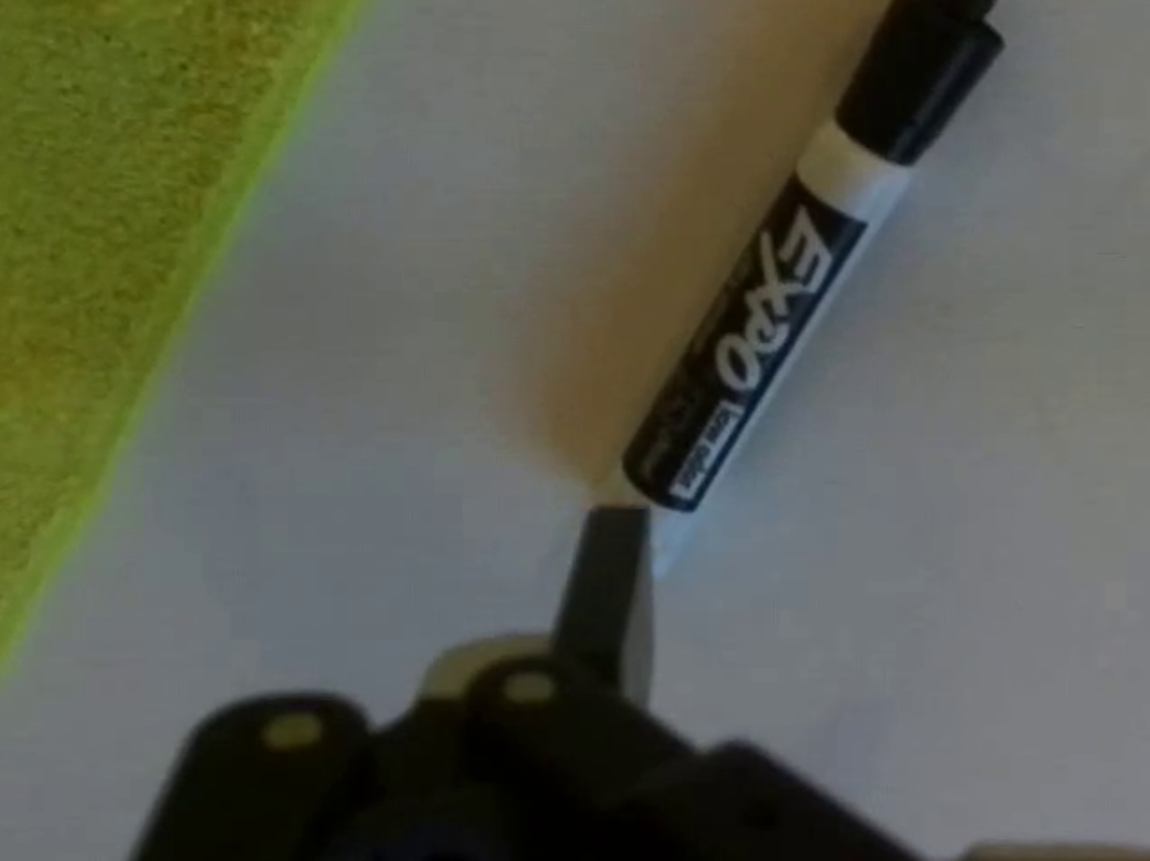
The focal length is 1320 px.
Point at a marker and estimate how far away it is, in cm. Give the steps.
Location: (932, 51)
Opposite edges: (753, 233), (837, 286)
Size in the image = sqrt((837 - 753)^2 + (286 - 233)^2) = 99 px
True size: about 1.6 cm
Distance = focal length * true size / size in the image = 1320 * 1.6 / 99 = 21.3 cm
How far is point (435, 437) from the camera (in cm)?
26.1
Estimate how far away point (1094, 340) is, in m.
0.228
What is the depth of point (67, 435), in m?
0.274
